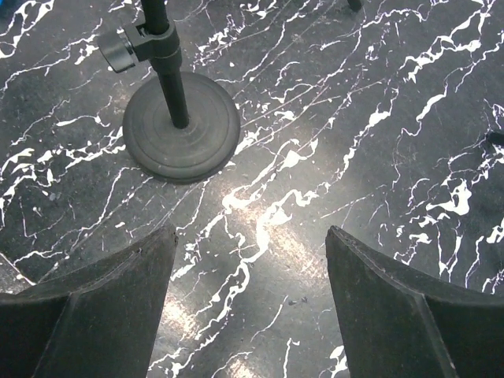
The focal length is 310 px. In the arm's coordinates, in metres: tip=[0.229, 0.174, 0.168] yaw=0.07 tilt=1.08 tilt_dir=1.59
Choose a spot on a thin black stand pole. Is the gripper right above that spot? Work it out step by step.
Thin black stand pole: at (172, 94)
Where the gripper would land: (236, 246)
Error right in the picture ≈ -0.054 m
Error up in the picture ≈ 0.112 m
Picture right, in the arm's axes = (cos(yaw), sin(yaw)) = (cos(0.07), sin(0.07)) = (0.998, 0.070)
Picture up, in the arm's axes = (-sin(yaw), cos(yaw)) = (-0.070, 0.998)
Move = error right × picture right + error up × picture up = -0.054 × (0.998, 0.070) + 0.112 × (-0.070, 0.998) = (-0.062, 0.108) m
Goal = tip + move = (0.229, 0.174) + (-0.062, 0.108) = (0.167, 0.282) m
Distance to move = √((-0.062)² + 0.108²) = 0.125 m
Lined up (within 0.02 m)? 0.125 ≥ 0.02, so no
